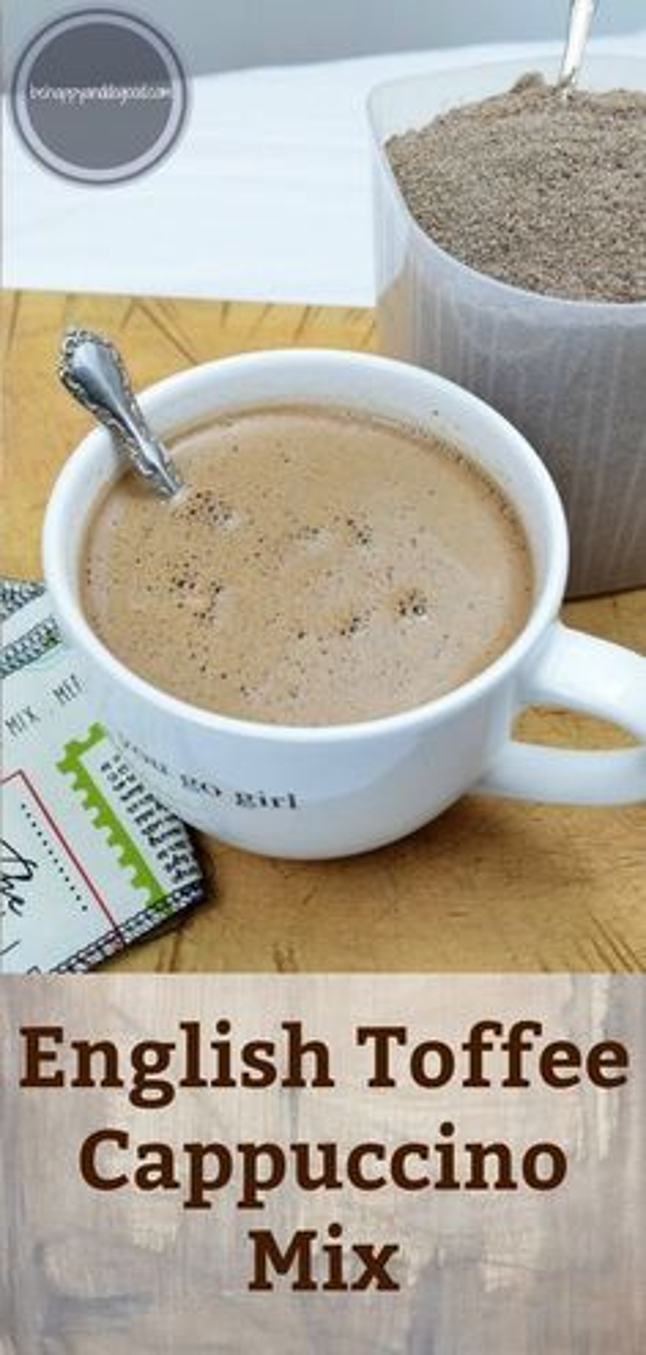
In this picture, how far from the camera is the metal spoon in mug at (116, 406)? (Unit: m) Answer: 0.708
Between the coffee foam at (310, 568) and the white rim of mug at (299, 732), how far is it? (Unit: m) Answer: 0.051
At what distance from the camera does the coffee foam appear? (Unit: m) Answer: 0.699
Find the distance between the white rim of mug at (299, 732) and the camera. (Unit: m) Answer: 0.663
